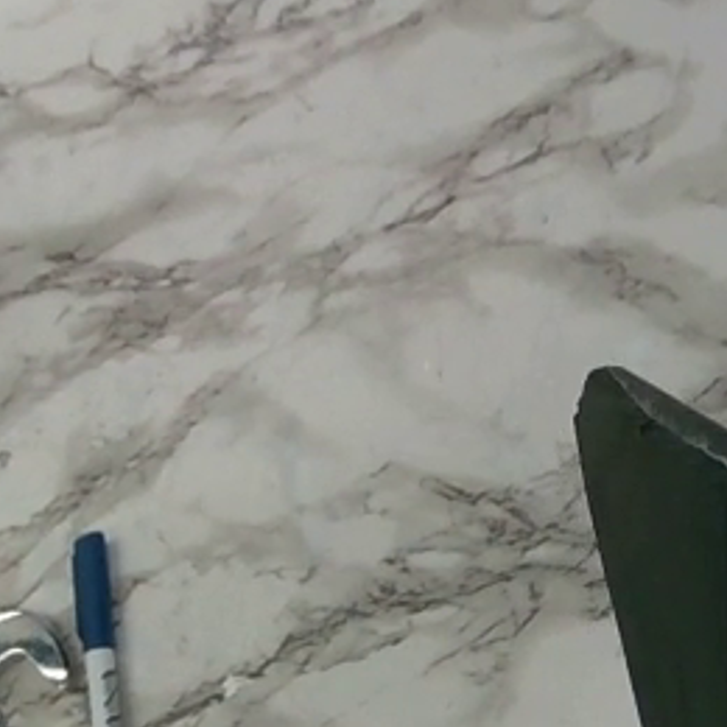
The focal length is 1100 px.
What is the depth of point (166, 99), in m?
0.512
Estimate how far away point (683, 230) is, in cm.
40.3
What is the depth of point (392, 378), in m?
0.405
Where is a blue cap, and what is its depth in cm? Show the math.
Position in the image: (96, 608)
Endpoints: (93, 532), (93, 647)
Span in pixels = 647 - 532 = 115 px
Actual span ~ 4.0 cm
Depth = focal length * actual span / span in pixels = 1100 * 4.0 / 115 = 38.3 cm
